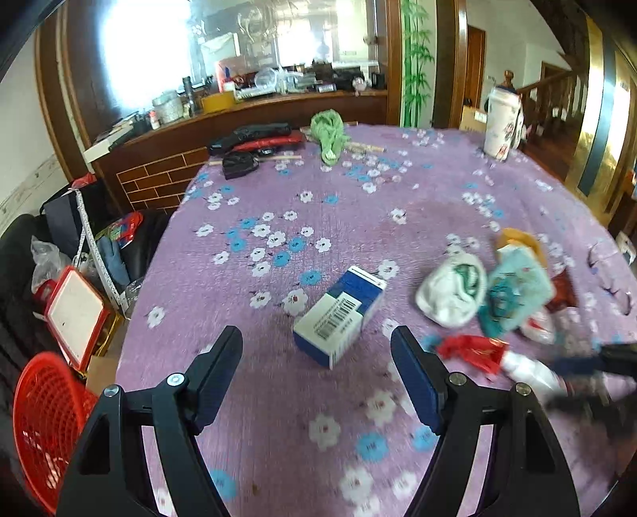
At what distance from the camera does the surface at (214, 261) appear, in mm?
approx. 268 mm

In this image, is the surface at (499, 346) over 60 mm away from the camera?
yes

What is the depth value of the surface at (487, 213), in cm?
approx. 30.7 cm

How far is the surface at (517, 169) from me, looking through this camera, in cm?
approx. 41.6 cm

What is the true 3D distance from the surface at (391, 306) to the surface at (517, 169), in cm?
approx. 54.4 cm

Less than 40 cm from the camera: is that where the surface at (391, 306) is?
yes

